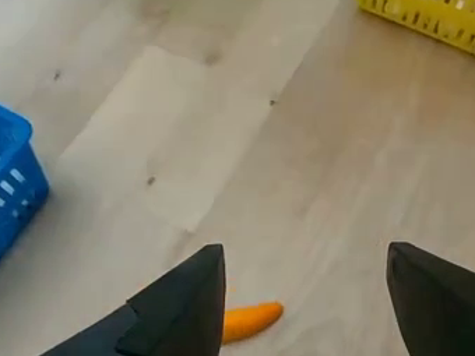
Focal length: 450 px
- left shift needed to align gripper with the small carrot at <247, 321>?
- yes
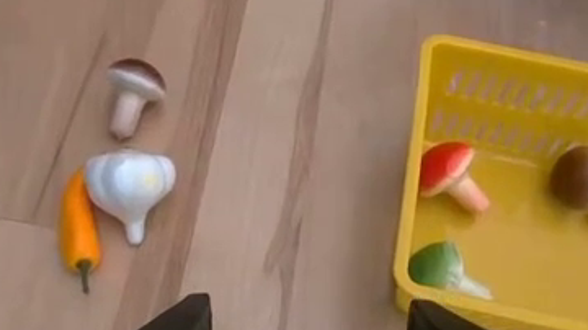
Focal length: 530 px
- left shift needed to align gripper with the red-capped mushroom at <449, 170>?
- no
